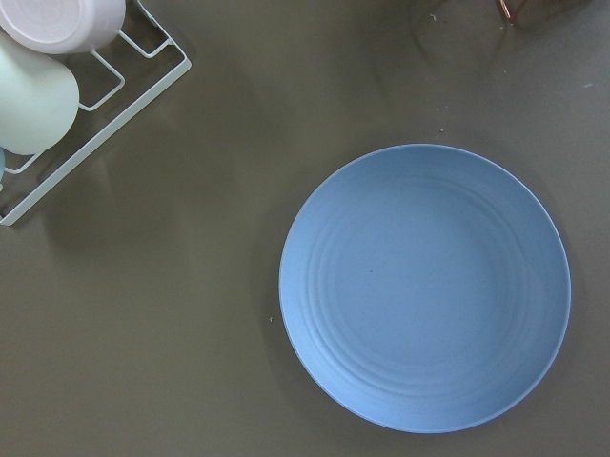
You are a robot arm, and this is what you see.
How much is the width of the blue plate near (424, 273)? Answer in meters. 0.227 meters
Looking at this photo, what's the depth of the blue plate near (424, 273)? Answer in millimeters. 374 millimeters
